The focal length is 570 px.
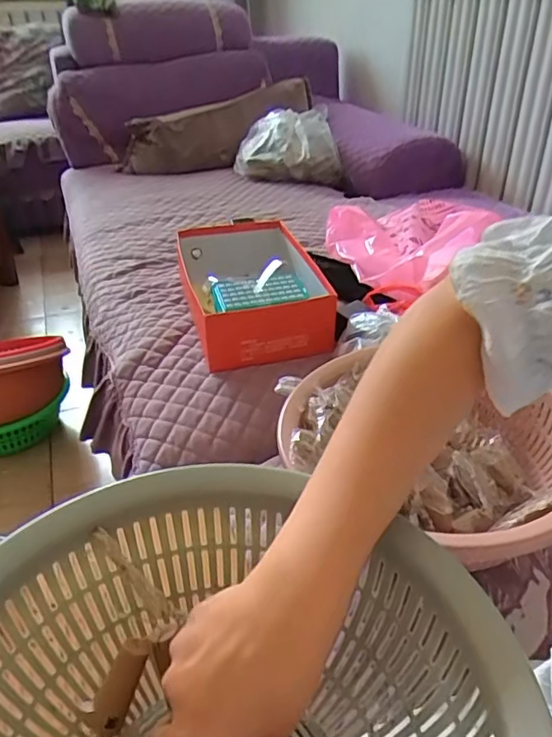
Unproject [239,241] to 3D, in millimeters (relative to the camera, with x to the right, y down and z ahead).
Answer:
(-66, -227, 1021)

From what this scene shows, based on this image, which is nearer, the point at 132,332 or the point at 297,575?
the point at 297,575

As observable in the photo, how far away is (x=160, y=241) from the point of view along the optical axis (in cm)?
122.7

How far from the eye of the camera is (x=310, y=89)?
1.642 m

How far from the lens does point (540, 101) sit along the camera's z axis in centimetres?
126.2

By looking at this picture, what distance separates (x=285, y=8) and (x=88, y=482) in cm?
144.0

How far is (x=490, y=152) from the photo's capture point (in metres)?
1.450

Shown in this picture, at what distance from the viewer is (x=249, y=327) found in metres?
0.783

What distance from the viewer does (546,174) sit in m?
1.312

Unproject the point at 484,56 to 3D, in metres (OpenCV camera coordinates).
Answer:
(0.489, -0.733, 1.340)

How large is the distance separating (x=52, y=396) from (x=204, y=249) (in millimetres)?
636

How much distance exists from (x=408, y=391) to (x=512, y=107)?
127.7cm

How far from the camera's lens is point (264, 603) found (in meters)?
0.269

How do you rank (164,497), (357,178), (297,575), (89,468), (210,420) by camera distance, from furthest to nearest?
(357,178)
(89,468)
(210,420)
(164,497)
(297,575)

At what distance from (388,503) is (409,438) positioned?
40 millimetres

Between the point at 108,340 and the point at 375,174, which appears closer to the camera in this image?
the point at 108,340

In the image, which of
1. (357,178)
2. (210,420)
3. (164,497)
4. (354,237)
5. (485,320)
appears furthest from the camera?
(357,178)

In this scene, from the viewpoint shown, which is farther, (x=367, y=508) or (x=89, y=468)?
(x=89, y=468)

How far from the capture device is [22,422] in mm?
1278

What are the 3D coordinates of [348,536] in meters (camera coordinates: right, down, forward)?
(0.036, 0.083, 0.282)

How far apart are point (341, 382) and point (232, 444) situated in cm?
20.8

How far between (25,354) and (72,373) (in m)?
0.431

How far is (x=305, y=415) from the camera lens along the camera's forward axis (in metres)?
0.578
